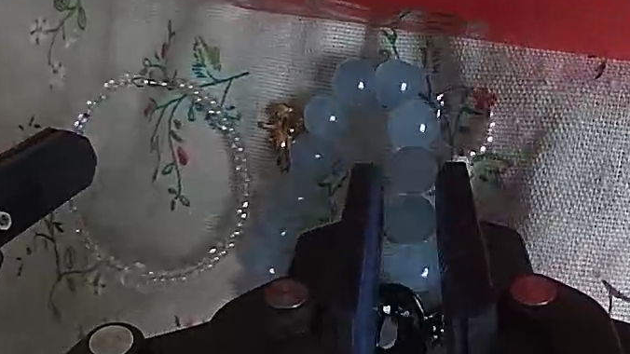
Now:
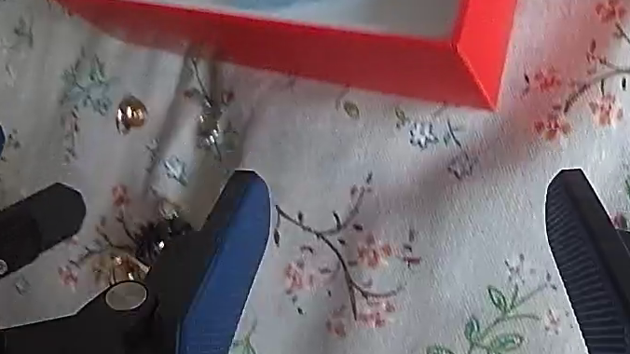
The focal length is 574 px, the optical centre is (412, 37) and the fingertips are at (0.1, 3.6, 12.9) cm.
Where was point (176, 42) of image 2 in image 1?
[353, 7]
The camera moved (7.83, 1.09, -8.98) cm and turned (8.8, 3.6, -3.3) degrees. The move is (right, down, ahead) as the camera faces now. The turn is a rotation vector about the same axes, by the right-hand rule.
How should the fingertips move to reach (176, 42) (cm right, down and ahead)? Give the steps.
Same point in image 1: (353, 7)
Lens distortion: too large to triangulate
Depth: about 21.6 cm
Right of the camera: about -9.4 cm
Down from the camera: about 0.2 cm
From the fingertips = (right, down, depth) - fingertips = (-9.4, 0.2, 21.6) - (0.1, 3.6, 12.9) = (-9.5, -3.4, 8.7) cm
Between the fingers? no
